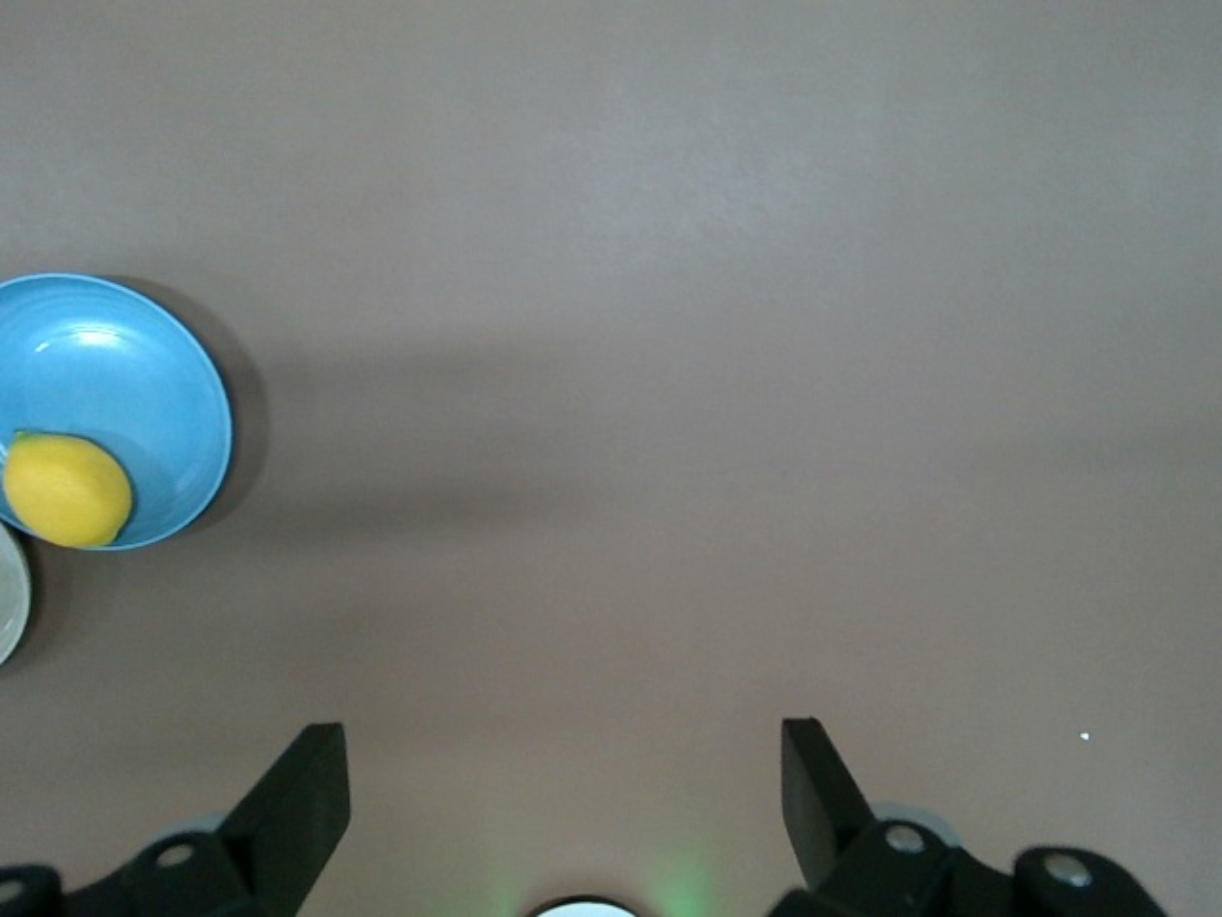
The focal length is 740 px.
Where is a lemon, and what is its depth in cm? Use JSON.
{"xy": [67, 488], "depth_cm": 48.8}
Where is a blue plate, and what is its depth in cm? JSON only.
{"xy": [121, 375], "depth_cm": 52.2}
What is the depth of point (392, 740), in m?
0.618
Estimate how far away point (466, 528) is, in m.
0.576
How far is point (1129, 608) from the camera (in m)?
0.630
